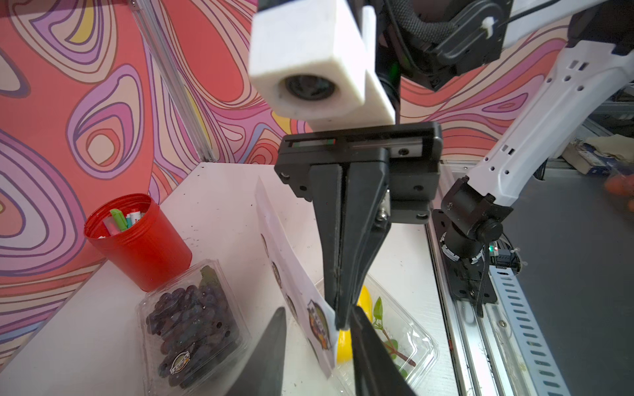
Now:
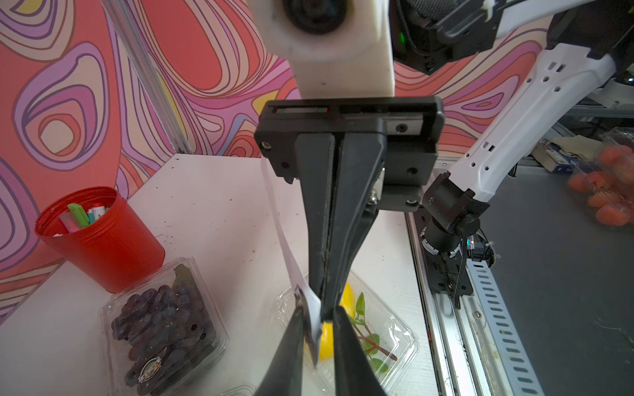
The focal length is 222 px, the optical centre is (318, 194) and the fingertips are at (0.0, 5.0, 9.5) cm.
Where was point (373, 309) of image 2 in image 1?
[391, 314]
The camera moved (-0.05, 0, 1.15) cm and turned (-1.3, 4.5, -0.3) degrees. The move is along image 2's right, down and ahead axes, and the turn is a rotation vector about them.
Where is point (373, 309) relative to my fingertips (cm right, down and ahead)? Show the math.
In image 1: (391, 314)
Lens distortion: small
Corrected for the turn = (391, 314) rotated by (1.3, -4.5, 0.3) degrees = (371, 305)
Disparity in y = 305 - 309 = -4 px, too small to triangulate
Depth ≈ 32.1 cm
Right of the camera ≈ 8.0 cm
Down from the camera ≈ 15.7 cm
From the fingertips = (right, down, depth) - fingertips = (8.0, 15.7, 32.1) - (0.0, 5.0, 9.5) = (8.0, 10.7, 22.6) cm
Between the fingers? no
